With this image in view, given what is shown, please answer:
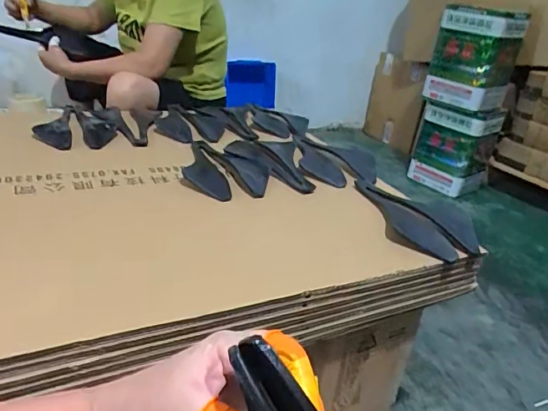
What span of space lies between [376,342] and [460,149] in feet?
4.025

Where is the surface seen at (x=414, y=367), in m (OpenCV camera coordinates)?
(0.300, 0.347, 0.989)

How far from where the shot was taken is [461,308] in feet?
4.098

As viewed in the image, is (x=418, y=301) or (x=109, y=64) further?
(x=109, y=64)

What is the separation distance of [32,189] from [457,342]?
37.03 inches

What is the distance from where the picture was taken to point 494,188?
6.211 feet

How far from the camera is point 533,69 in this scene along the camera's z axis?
172.9 centimetres

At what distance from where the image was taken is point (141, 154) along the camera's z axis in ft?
2.669

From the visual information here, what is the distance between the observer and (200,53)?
125.0 cm

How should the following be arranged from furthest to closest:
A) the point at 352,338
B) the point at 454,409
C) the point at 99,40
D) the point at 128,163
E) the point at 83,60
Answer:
1. the point at 99,40
2. the point at 83,60
3. the point at 454,409
4. the point at 128,163
5. the point at 352,338

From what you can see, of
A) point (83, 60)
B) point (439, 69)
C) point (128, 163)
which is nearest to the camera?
point (128, 163)

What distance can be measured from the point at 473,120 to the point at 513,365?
0.885 metres

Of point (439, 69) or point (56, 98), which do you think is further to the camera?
point (439, 69)

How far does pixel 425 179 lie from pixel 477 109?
32.6cm

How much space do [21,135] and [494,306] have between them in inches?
48.89

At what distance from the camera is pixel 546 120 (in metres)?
1.720

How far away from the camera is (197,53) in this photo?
1254 millimetres

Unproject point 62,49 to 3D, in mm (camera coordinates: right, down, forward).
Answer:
(-497, -366, 1088)

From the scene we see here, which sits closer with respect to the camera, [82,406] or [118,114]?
[82,406]

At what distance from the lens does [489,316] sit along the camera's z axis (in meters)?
1.232

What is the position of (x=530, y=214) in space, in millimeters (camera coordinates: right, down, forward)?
(972, 33, 1761)

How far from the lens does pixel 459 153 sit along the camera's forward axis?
5.601 ft

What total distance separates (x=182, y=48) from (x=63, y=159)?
534 mm
